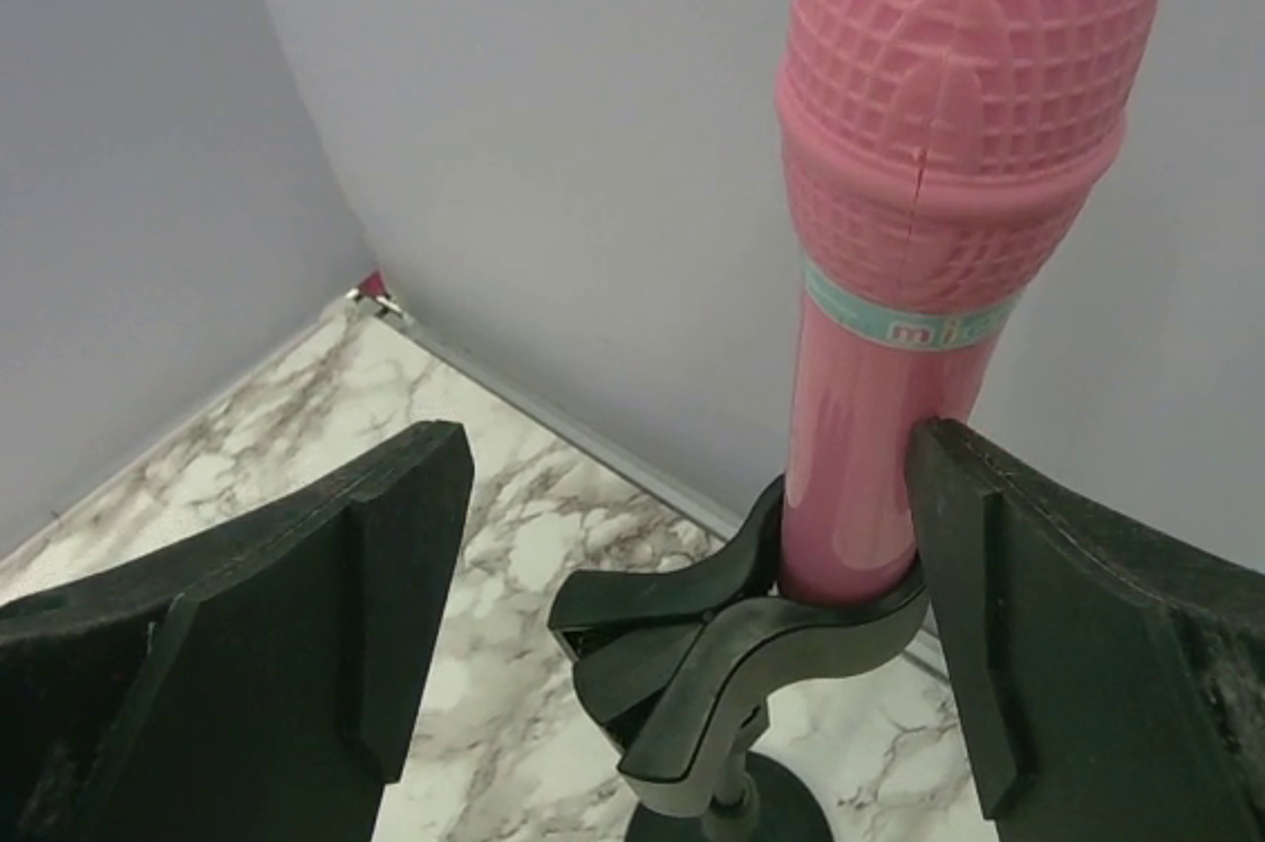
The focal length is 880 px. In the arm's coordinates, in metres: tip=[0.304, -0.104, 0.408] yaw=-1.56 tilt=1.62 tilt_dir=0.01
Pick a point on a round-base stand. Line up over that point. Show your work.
Round-base stand: pixel (778, 798)
Where the gripper would land: (708, 615)
Gap right in the picture ≈ 0.018 m
Gap up in the picture ≈ 0.041 m (measured parallel to the ground, though from here the point appears below the landing spot)
Picture right, in the arm's axes = (cos(yaw), sin(yaw)) = (cos(-1.56), sin(-1.56)) = (0.011, -1.000)
Picture up, in the arm's axes = (-sin(yaw), cos(yaw)) = (1.000, 0.011)
Move = gap right · picture right + gap up · picture up = 0.018 · (0.011, -1.000) + 0.041 · (1.000, 0.011) = (0.041, -0.018) m
Target = tip + move = (0.304, -0.104) + (0.041, -0.018) = (0.345, -0.122) m
Length of the move = √(0.041² + (-0.018)²) = 0.045 m
Lined up before the move (within 0.02 m)? 0.045 ≥ 0.02, so no
